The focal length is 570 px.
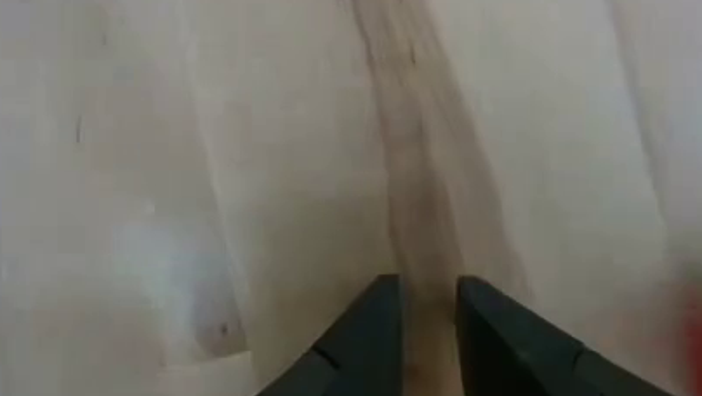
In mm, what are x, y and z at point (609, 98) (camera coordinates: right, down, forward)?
(53, -21, 114)

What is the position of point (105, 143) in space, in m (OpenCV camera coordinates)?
(-0.045, -0.010, 0.108)

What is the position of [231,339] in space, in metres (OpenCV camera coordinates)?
(-0.022, 0.027, 0.108)

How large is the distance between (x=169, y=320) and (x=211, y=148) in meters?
0.033

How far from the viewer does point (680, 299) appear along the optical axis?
11.3cm

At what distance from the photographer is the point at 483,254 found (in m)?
0.112

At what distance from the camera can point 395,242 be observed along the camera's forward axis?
0.359 ft

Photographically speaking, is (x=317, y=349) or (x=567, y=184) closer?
(x=317, y=349)

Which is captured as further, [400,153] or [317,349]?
[400,153]

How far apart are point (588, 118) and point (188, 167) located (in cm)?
8.0

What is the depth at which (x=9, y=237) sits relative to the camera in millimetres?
106

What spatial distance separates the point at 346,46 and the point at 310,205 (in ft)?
0.105

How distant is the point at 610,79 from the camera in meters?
0.114

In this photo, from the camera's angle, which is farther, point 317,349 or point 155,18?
point 155,18

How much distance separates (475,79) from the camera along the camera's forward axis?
0.368 feet

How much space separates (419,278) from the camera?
0.109 metres

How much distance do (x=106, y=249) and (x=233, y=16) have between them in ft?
0.162

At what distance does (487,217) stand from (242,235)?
48mm

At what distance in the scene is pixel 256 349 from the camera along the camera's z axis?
108mm

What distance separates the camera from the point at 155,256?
108 mm

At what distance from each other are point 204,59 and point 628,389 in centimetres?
8.9
